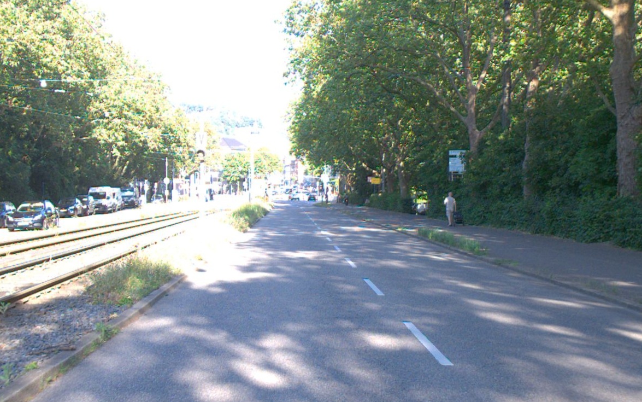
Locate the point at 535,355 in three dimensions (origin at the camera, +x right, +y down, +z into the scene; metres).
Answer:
(2.20, 1.51, 9.12)

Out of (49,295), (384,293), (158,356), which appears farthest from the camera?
(384,293)

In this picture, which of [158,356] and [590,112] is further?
[590,112]

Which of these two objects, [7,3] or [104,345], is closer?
[104,345]

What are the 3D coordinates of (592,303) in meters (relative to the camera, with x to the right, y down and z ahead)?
(4.28, 1.54, 14.01)

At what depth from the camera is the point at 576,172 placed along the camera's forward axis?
2845 cm

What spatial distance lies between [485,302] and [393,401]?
7.32 metres

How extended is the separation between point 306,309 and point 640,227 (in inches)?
573

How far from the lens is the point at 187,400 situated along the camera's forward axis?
21.9 ft

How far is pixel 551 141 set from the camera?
32.8m

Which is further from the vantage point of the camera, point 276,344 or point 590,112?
point 590,112

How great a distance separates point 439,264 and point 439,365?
13.8m

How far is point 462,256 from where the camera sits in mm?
25743

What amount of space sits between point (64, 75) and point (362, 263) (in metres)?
42.6

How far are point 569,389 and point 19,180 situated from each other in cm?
6508

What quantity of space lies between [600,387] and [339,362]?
237 cm

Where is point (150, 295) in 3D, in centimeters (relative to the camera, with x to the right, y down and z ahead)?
(-254, 133, 1311)

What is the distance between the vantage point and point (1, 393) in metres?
6.69

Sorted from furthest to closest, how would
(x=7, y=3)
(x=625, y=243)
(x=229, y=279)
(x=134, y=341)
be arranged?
(x=7, y=3) > (x=625, y=243) > (x=229, y=279) > (x=134, y=341)

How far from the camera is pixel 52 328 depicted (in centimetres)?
1013

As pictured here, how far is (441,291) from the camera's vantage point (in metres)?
15.4

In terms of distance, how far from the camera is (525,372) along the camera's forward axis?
8.19m

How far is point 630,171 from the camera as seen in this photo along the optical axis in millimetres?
25887
